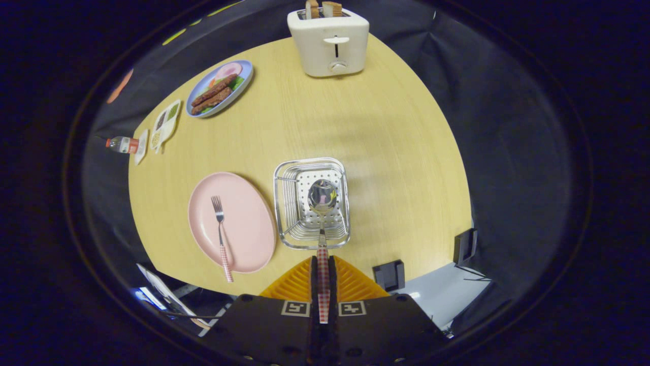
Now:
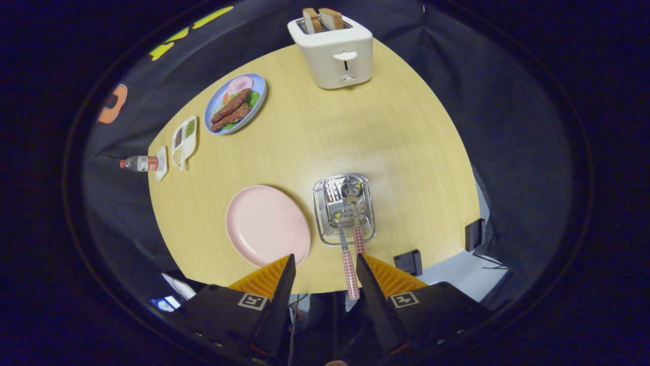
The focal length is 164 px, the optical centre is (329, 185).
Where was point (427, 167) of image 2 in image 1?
[416, 167]
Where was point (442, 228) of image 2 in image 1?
[429, 237]
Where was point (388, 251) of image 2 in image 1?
[366, 260]
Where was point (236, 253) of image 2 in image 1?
[199, 248]
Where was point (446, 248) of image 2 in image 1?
[432, 260]
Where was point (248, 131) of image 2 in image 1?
[225, 115]
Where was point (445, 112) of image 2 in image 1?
[440, 111]
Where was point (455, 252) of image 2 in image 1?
[442, 264]
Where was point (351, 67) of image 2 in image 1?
[342, 54]
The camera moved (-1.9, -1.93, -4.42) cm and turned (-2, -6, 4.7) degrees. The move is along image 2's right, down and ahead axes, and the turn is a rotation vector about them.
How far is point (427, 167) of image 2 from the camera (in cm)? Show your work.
In image 1: (416, 167)
Lens distortion: too large to triangulate
Depth by eye ≈ 29.5 cm
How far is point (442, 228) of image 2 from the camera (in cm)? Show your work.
In image 1: (429, 237)
Lens distortion: too large to triangulate
Depth by eye ≈ 29.1 cm
